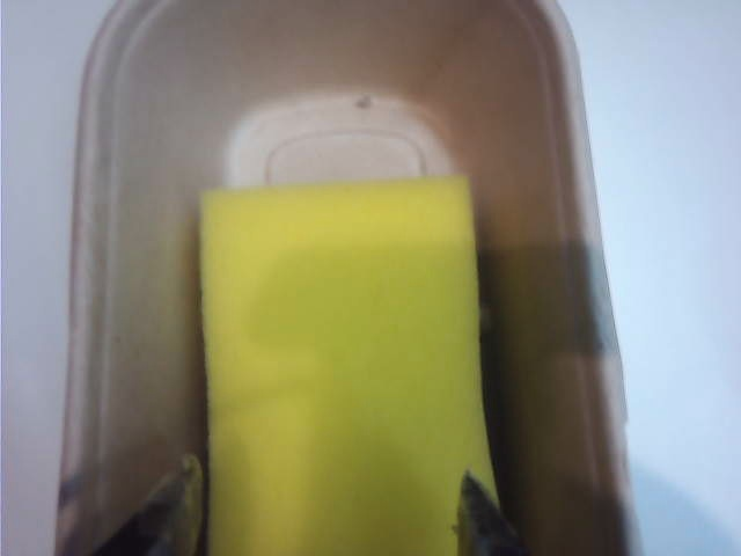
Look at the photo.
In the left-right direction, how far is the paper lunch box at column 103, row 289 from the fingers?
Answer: Left 0.051 metres.
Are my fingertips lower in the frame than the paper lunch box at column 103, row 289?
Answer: Yes.
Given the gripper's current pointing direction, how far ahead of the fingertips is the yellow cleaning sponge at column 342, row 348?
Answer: 0.031 metres.
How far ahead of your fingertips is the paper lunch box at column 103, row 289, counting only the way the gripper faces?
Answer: 0.033 metres.
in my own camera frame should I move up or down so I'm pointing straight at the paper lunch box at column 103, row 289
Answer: Up.
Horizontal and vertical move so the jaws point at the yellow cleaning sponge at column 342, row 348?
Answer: Right 0.000 metres / up 0.005 metres.
